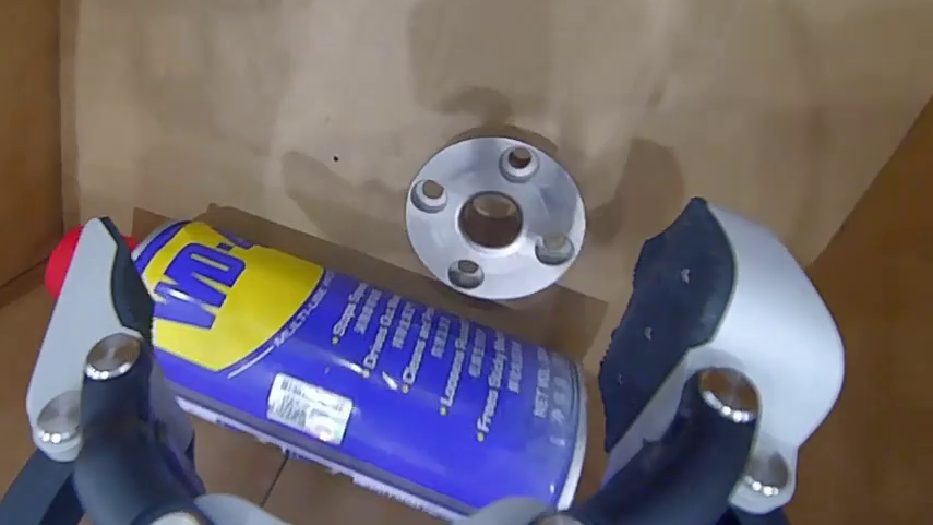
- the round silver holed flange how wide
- 5.7 centimeters
